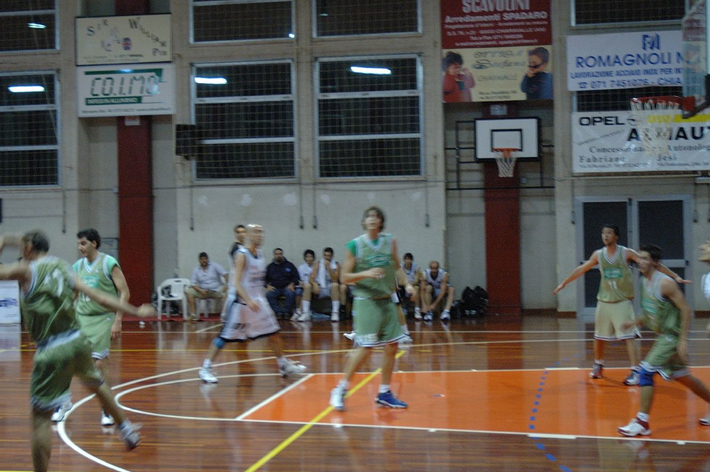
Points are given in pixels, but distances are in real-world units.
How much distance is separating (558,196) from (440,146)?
2.51 m

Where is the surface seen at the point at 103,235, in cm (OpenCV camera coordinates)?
(-551, -2, 1945)

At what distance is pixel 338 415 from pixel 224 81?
11681mm

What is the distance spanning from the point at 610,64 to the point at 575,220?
3.07 m

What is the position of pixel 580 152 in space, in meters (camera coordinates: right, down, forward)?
(4.33, -1.62, 17.49)

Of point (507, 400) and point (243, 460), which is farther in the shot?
point (507, 400)

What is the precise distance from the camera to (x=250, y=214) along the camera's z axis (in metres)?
18.6

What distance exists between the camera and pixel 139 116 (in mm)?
18933

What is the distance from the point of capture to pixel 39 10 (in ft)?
62.2

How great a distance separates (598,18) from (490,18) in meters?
2.05

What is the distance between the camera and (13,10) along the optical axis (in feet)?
62.3

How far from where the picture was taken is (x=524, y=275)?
726 inches

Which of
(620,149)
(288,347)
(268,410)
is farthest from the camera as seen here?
(620,149)

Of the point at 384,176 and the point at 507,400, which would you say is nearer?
the point at 507,400

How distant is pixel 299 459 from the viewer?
6.64m

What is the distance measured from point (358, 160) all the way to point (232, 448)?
1180 cm

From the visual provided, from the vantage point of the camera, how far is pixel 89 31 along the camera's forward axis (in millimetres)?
18689

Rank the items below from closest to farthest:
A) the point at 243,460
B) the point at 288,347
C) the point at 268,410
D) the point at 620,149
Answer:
the point at 243,460 < the point at 268,410 < the point at 288,347 < the point at 620,149

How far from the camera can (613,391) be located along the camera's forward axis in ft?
31.1

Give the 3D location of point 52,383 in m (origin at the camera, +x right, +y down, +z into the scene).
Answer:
(-1.84, 0.90, 5.42)

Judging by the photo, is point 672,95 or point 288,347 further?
point 672,95

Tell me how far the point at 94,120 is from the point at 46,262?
572 inches

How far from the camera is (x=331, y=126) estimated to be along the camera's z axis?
18371mm
